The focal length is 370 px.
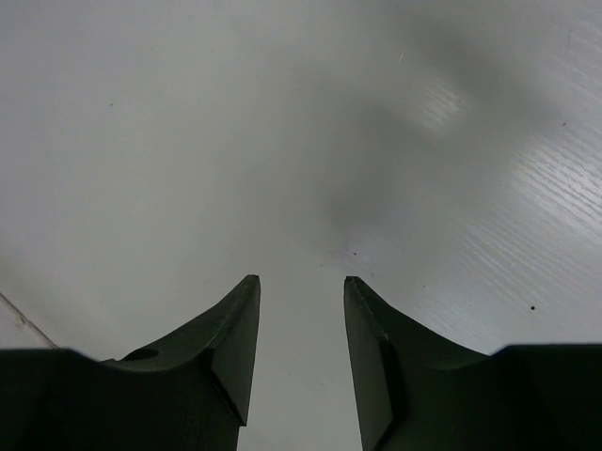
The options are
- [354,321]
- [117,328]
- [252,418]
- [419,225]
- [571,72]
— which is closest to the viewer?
[354,321]

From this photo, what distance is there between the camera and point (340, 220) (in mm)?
239

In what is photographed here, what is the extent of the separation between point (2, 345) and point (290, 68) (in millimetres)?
527

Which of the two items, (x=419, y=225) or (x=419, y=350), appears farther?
(x=419, y=225)

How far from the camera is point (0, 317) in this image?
0.454 metres

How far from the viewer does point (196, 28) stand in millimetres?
235

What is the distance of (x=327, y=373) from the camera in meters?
0.286

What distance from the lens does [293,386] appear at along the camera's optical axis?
0.997 ft

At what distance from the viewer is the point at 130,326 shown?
36.5 centimetres

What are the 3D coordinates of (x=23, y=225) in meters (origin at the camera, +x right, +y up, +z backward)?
(-0.296, 0.004, -0.381)

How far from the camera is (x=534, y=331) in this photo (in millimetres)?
214

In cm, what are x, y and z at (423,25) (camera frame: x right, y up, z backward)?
(5.9, 10.4, -18.7)

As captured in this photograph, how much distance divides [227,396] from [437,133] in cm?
17.2

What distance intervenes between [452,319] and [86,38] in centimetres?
32.7

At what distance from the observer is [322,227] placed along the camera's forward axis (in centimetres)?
24.6

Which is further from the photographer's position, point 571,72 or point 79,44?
point 79,44

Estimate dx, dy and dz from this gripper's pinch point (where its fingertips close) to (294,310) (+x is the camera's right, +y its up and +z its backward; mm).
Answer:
(-7, -39, -129)

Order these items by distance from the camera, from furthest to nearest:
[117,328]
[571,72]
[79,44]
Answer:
[117,328]
[79,44]
[571,72]

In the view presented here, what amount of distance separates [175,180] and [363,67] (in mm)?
162

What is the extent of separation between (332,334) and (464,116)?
0.170 m

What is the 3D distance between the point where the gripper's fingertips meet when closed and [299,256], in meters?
0.112

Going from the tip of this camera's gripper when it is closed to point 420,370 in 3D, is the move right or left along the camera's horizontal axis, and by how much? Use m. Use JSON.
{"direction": "right", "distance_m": 0.020}

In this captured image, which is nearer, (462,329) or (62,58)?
(462,329)

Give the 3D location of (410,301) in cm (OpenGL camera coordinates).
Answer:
(6.6, -4.6, -23.9)

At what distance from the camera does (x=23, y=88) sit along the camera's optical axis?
315 mm

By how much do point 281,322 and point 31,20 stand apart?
307 mm

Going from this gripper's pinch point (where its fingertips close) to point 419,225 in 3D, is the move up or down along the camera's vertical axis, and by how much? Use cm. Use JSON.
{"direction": "up", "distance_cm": 2.5}
